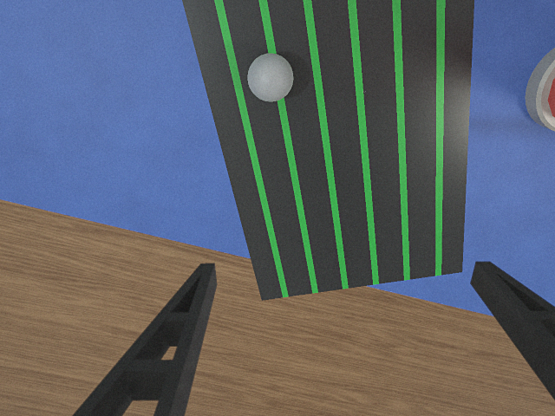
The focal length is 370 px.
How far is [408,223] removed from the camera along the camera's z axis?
1.446 ft

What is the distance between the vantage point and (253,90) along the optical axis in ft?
1.120

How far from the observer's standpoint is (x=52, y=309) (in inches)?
57.66

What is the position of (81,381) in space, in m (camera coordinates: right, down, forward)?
(-0.873, 0.773, 1.653)

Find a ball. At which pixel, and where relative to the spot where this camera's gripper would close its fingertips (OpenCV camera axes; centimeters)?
(270, 77), offset (-3.0, -13.8, 19.7)

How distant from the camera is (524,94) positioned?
1.227 ft

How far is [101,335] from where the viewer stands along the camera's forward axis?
1526mm

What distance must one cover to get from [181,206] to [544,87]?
0.389 meters

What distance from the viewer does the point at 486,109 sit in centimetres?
38.1

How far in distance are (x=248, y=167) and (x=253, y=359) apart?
1358mm

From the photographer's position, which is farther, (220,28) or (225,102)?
(225,102)

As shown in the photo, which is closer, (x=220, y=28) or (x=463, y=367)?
(x=220, y=28)

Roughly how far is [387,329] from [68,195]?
1366mm

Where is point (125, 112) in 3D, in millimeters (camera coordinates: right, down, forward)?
(-157, -99, 385)

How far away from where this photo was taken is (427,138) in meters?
0.394

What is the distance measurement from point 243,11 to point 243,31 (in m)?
0.017

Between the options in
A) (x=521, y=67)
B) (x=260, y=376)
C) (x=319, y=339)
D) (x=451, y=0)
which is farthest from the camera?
(x=260, y=376)

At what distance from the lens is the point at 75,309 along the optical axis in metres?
1.464
